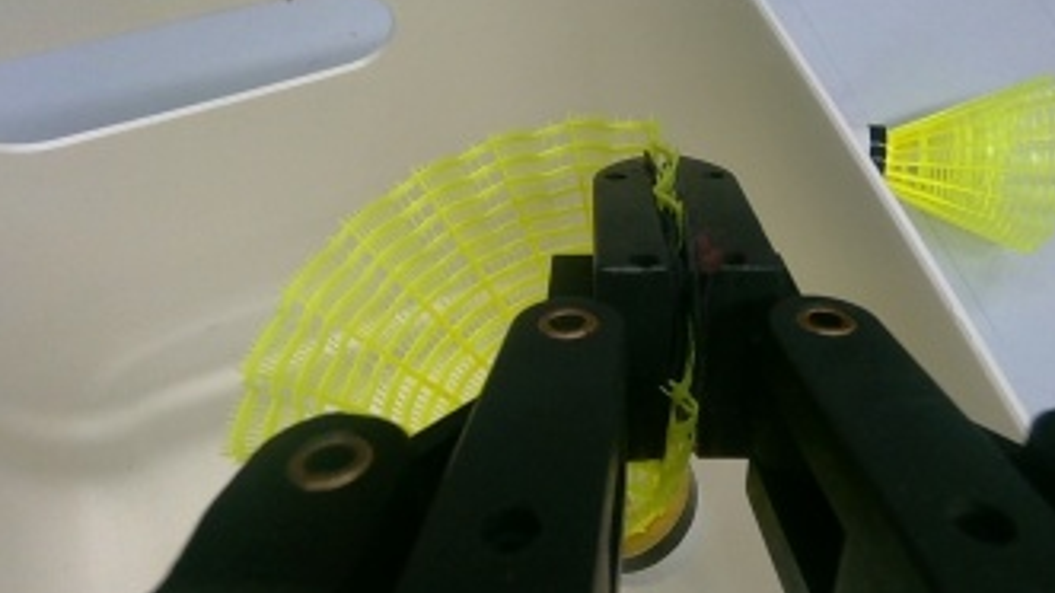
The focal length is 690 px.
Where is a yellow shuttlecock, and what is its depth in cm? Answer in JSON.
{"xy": [976, 161], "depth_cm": 23.8}
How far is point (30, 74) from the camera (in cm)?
24.1
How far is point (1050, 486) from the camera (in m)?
0.060
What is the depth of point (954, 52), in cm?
30.9
